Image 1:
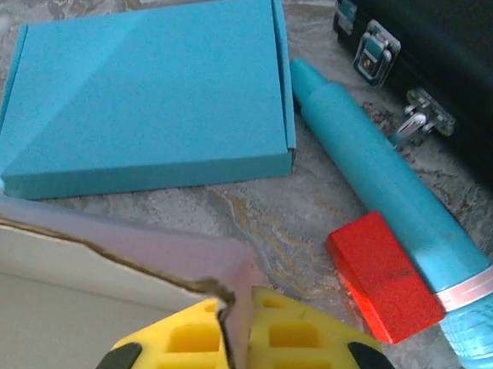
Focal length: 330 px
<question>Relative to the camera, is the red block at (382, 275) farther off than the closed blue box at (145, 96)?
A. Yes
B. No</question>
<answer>B</answer>
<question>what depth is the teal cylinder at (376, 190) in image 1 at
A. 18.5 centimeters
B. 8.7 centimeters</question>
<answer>A</answer>
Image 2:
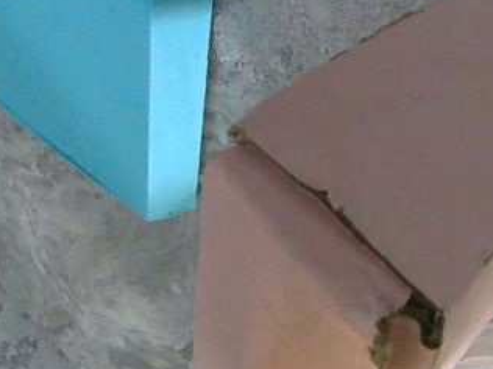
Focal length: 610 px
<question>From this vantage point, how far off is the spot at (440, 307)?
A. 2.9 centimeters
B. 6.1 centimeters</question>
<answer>B</answer>
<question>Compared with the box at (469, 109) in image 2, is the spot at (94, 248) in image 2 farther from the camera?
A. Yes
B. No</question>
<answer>A</answer>
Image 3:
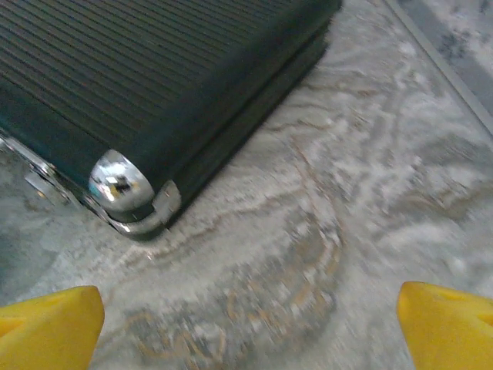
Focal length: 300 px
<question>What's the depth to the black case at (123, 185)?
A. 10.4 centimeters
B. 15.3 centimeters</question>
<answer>A</answer>
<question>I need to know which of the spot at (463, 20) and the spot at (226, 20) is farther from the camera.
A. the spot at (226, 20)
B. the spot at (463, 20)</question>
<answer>B</answer>
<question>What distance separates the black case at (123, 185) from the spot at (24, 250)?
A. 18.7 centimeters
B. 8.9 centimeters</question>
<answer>B</answer>
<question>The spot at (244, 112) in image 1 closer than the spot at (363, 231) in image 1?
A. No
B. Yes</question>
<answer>A</answer>
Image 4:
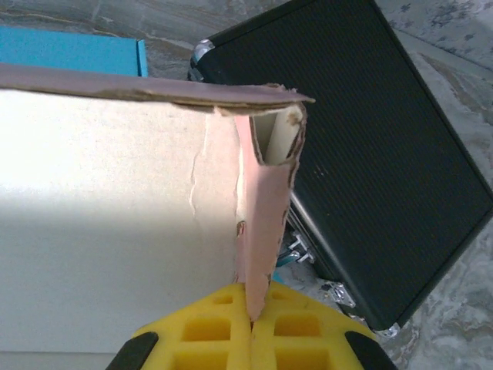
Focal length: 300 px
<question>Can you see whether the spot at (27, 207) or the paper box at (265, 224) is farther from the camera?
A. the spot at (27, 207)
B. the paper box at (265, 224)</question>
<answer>A</answer>
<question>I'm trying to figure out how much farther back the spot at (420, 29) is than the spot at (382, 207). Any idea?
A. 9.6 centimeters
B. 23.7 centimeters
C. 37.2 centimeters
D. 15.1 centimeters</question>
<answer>D</answer>
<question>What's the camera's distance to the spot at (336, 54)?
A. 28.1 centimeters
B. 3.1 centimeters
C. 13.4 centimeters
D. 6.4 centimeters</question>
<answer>A</answer>
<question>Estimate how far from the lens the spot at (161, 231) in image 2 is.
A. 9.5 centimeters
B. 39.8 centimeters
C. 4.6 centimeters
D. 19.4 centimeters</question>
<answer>B</answer>
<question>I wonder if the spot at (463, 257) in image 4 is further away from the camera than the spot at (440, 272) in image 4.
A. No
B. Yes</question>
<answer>B</answer>
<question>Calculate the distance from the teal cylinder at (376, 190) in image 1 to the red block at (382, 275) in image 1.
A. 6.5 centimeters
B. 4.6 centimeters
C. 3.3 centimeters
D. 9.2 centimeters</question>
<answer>B</answer>
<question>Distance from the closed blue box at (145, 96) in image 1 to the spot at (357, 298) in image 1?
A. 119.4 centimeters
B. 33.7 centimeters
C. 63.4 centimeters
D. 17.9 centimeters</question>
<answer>D</answer>
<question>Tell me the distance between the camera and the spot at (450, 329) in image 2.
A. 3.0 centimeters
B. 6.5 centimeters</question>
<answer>B</answer>
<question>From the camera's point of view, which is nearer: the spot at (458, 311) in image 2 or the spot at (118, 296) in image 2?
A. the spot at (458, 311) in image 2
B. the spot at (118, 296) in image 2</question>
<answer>A</answer>
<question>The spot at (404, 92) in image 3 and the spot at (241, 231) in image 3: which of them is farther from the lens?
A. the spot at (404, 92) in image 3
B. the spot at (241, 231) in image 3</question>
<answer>A</answer>
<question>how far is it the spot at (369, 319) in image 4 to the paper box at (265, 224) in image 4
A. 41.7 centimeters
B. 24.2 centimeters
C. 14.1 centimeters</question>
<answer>B</answer>
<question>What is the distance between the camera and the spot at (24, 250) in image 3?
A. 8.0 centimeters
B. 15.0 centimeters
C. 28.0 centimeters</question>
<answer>B</answer>
